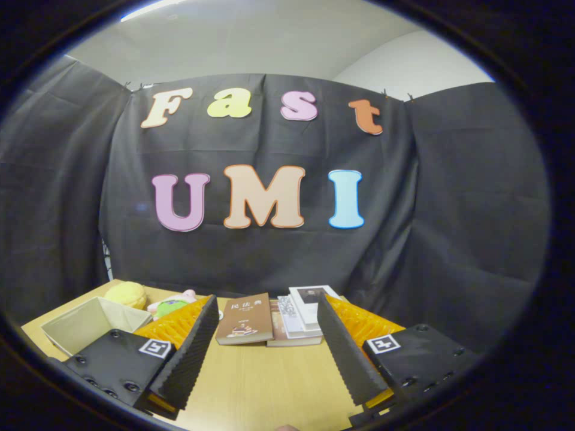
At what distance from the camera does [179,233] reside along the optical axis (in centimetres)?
85.4

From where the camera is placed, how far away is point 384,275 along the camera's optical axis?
0.88 meters

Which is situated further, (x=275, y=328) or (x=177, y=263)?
(x=177, y=263)

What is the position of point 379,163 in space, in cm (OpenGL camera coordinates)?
(48.5, 31.2, -92.1)

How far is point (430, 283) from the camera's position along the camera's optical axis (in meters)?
0.68

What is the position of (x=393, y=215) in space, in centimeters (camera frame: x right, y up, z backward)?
(54.4, 0.7, -90.8)

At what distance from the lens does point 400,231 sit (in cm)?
89.6

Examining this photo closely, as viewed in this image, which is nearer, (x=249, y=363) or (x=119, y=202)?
(x=249, y=363)

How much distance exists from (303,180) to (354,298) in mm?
731

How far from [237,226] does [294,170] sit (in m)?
0.40

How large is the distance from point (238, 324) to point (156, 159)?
3.205 feet

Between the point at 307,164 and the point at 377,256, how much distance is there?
623 millimetres

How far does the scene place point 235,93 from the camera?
872 mm

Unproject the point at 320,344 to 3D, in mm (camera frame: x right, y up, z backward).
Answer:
(108, -434, -457)

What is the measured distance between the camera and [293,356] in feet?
1.32

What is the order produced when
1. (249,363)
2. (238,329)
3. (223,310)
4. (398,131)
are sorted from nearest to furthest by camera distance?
(249,363)
(238,329)
(223,310)
(398,131)

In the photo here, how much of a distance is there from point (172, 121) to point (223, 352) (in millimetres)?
1229

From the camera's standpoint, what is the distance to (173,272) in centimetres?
84.4

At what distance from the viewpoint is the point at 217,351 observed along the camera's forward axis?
394mm

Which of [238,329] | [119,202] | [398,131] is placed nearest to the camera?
[238,329]

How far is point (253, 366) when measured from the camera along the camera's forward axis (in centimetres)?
34.9

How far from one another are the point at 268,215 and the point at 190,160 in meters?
0.51
